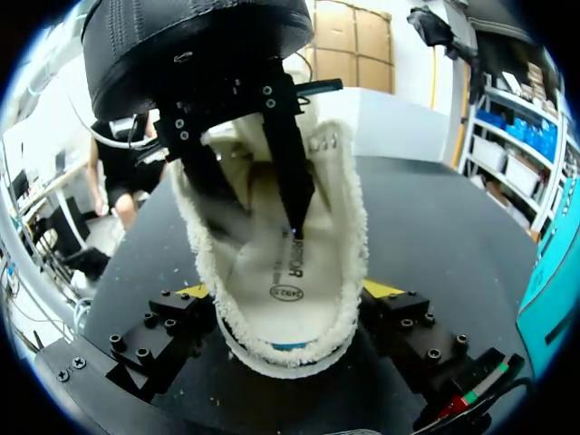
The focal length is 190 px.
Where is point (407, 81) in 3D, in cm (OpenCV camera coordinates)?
(98.5, -113.1, 110.3)

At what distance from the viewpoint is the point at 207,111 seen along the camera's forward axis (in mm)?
81

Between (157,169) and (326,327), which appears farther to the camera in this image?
(157,169)

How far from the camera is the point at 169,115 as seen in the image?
0.248ft

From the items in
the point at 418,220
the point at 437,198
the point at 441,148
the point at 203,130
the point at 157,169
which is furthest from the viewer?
the point at 157,169

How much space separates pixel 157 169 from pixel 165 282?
1.17m

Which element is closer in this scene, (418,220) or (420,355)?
(420,355)

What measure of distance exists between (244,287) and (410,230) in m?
0.17

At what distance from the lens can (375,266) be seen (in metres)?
0.14

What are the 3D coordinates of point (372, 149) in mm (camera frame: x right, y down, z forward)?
(170, -138, 362)

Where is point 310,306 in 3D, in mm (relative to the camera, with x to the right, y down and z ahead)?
(10, 45, 87)

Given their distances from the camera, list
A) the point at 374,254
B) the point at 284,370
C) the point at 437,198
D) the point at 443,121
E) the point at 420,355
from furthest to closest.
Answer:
the point at 443,121 → the point at 437,198 → the point at 374,254 → the point at 284,370 → the point at 420,355

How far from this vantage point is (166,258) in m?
0.14

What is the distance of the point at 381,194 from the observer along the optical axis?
236 millimetres

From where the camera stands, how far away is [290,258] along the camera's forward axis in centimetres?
11.6

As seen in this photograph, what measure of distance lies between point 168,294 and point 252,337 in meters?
0.04

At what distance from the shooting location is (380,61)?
42.24 inches

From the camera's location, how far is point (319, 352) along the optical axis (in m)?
0.06

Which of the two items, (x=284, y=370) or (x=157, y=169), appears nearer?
(x=284, y=370)

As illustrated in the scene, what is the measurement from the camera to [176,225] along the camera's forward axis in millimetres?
183

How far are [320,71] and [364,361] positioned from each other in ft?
5.04

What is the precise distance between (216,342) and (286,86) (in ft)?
0.49

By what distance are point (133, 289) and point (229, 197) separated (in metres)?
0.12
